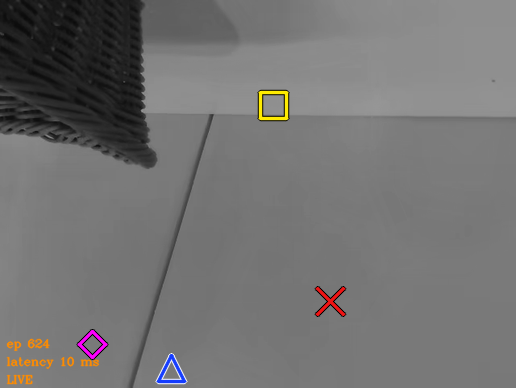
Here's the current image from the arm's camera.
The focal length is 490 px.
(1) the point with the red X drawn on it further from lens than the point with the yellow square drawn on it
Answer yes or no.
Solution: No
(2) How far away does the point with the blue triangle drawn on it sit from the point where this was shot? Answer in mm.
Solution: It's 404 mm away.
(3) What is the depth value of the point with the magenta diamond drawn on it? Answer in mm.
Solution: I'd estimate 447 mm.
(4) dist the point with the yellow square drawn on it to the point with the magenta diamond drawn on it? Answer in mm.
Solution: approx 271 mm
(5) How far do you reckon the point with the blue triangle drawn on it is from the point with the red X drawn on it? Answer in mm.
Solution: I get 143 mm.
